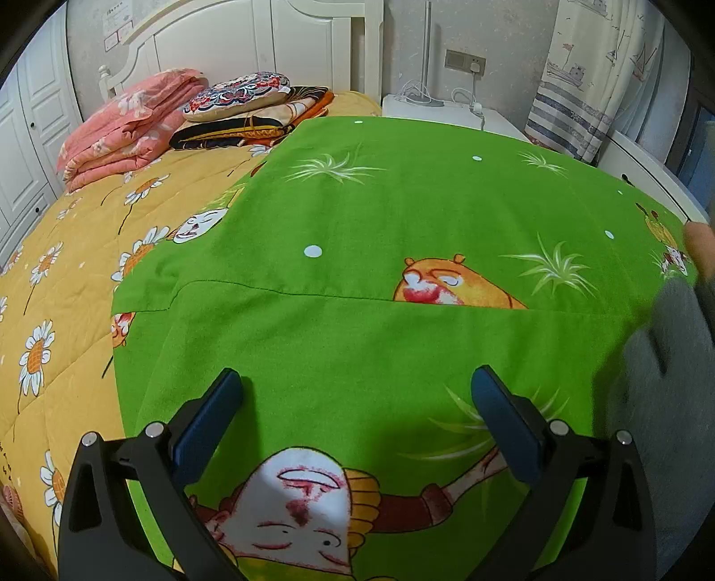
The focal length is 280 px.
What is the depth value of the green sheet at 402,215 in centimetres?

roughly 17.7 cm

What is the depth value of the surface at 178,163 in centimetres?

roughly 63.3 cm

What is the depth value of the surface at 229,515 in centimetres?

roughly 7.6 cm

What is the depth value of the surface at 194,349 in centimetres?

roughly 11.9 cm

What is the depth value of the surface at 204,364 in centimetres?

roughly 11.5 cm

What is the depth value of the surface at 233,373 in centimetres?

roughly 10.4 cm

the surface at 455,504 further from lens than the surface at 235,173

no

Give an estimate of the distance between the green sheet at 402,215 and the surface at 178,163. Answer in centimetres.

roughly 80.2 cm

